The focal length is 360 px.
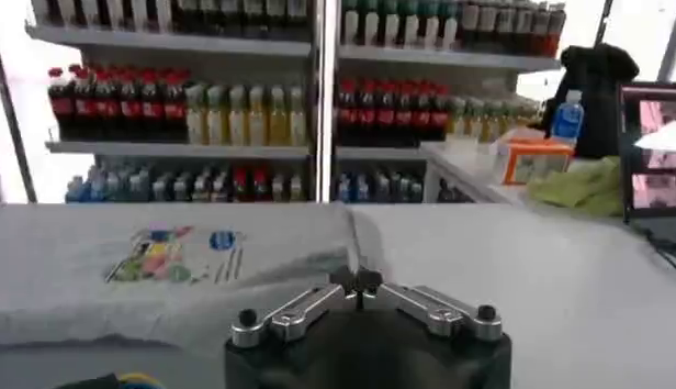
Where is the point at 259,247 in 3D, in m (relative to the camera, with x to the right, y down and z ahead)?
(-0.103, 0.070, 0.478)

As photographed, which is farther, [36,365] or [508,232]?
[508,232]

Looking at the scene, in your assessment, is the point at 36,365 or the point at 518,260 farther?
the point at 518,260

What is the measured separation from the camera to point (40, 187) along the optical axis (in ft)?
6.291

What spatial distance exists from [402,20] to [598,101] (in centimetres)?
69.7

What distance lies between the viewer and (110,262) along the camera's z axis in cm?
43.0

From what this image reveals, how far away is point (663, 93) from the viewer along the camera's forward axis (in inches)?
24.63

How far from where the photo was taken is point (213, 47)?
1224mm

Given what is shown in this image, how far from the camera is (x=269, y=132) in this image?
134.4 cm

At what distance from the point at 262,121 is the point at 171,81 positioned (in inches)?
13.09

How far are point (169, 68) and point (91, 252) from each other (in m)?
1.233

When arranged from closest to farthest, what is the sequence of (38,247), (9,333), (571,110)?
(9,333) < (38,247) < (571,110)

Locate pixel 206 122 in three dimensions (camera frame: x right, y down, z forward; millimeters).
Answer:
(-466, -254, 1303)

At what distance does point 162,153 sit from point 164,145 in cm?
3.0

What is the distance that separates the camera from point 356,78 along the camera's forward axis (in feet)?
4.592

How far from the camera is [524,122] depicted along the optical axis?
143.1cm

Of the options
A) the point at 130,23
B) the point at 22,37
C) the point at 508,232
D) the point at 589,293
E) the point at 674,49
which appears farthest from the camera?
the point at 674,49

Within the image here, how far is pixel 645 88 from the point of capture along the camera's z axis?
62.1 centimetres

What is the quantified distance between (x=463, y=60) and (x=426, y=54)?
0.147 m

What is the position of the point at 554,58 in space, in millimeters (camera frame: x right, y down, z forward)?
(846, -528, 1394)

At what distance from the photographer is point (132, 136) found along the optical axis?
50.75 inches

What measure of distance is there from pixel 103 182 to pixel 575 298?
1489 mm

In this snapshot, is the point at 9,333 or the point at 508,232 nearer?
the point at 9,333
